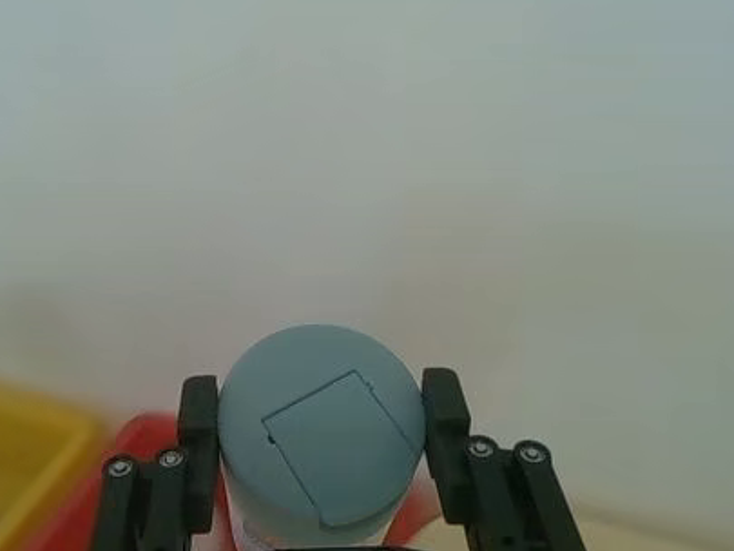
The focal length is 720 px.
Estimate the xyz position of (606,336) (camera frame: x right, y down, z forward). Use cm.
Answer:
(9.8, 2.5, 30.7)

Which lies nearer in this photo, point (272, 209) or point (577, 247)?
point (577, 247)

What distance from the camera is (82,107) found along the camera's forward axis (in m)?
0.324

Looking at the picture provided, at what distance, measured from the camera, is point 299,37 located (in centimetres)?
27.0

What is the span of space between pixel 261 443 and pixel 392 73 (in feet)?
0.520

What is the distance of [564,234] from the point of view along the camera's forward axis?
285 millimetres

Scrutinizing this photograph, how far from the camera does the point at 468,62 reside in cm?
25.5

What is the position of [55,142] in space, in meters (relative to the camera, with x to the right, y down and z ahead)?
(-0.157, -0.067, 0.342)

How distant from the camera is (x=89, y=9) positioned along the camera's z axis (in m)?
0.290

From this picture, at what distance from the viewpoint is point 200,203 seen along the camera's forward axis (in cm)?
33.8

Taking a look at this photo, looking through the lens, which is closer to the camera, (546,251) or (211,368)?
(546,251)

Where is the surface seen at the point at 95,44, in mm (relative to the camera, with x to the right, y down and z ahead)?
(-120, -102, 301)

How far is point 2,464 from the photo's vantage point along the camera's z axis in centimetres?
45.7

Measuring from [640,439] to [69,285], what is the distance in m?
0.310

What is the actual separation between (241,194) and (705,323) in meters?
0.200

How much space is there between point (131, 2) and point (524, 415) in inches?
10.14

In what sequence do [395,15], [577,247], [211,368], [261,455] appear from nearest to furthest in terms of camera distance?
[261,455]
[395,15]
[577,247]
[211,368]

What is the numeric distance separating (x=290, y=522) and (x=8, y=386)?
356mm

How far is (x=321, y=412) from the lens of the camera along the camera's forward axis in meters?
0.164

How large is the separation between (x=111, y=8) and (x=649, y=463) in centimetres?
31.2

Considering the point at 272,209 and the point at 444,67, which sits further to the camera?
the point at 272,209

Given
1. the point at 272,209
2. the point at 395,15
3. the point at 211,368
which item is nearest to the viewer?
the point at 395,15

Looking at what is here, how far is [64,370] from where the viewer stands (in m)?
0.446
